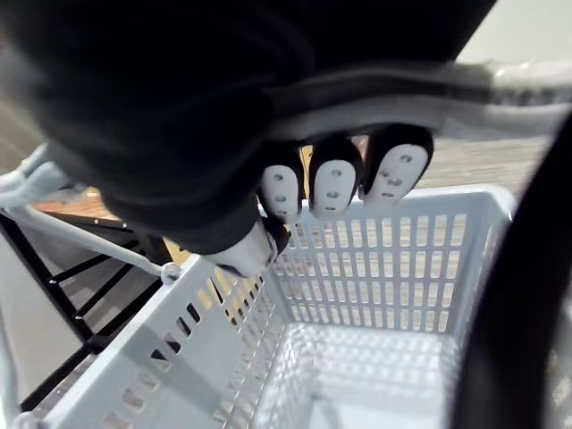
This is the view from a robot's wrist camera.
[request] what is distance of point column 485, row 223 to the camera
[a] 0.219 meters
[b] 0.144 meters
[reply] a
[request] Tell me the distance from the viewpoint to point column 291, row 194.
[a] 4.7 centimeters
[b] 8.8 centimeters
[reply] b
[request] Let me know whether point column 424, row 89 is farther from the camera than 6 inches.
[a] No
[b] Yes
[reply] a
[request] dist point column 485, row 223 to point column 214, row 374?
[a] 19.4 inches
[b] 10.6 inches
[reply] b
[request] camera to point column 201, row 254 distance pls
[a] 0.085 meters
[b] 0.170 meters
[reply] a
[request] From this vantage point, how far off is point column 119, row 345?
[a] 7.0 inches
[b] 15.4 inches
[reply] a
